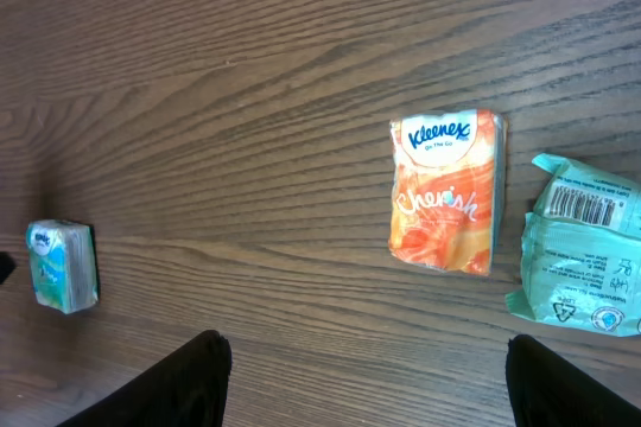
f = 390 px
Operator: Scanning the image left to right, which of the teal wipes pack at (639,266) or the packet at (59,239) would the arm reach last?
Robot: The teal wipes pack.
Operator: In a camera frame with z pointing forward, is the z-offset from the packet at (59,239) to the orange pack at (449,146) negative or positive?
Robot: Negative.
Operator: If the orange pack at (449,146) and the packet at (59,239) were towed in a line straight toward the camera, would the orange pack at (449,146) be in front?
Robot: Yes.
Operator: Is pulling the teal wipes pack at (639,266) to the left in the photo a way to move it away from the orange pack at (449,146)?
Robot: No.
Operator: If the orange pack at (449,146) were nudged slightly leftward in the image, would it get farther sideways from the packet at (59,239)?
Robot: No.
Operator: Which side of the photo, top or bottom, should a crop start from so that the orange pack at (449,146) disappears before the teal wipes pack at (639,266)?
Robot: Top.
